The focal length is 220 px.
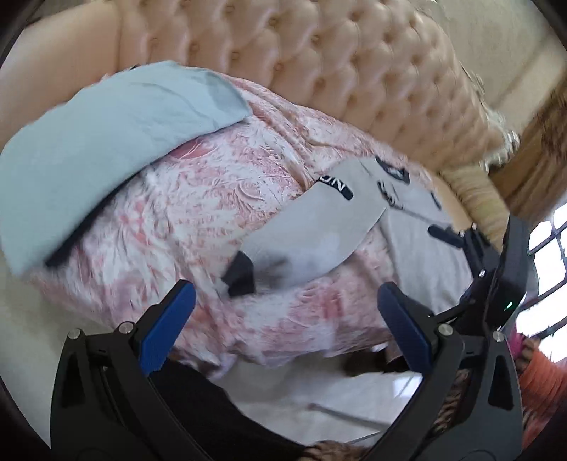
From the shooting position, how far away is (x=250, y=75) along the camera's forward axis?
1.608ft

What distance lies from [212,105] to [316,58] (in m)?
0.37

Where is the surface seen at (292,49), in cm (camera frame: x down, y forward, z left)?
(-46.7, 44.4, -1.6)

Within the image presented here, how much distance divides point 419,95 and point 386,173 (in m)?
0.40

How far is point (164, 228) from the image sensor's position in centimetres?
19.3

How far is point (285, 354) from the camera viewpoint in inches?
8.28

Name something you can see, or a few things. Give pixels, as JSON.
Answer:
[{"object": "dark cuff", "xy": [241, 275]}, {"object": "pink bedspread", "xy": [198, 213]}]

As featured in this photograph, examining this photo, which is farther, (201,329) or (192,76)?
(192,76)

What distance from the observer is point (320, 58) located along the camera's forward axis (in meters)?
0.47

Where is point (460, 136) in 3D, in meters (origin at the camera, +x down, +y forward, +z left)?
(-0.405, 0.700, -0.786)

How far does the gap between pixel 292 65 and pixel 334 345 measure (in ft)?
2.09

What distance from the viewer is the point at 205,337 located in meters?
0.17

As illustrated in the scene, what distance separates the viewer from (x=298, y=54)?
0.46 m

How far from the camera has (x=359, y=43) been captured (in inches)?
16.82

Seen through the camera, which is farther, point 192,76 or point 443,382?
point 192,76

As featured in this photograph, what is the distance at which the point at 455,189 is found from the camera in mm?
846

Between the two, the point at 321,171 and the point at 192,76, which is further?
the point at 321,171

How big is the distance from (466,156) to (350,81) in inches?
31.29
